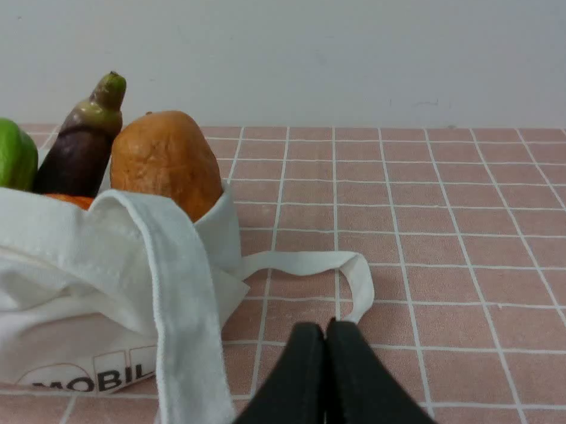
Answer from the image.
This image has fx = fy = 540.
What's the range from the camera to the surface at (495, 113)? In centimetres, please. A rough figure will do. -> 57 cm.
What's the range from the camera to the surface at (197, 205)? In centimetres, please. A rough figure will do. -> 31 cm.
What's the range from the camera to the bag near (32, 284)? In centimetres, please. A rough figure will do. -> 24 cm.
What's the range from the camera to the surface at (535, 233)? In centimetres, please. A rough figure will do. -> 43 cm.
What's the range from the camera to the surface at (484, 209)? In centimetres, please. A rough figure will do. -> 45 cm.
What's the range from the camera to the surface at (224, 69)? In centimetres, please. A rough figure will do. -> 54 cm.
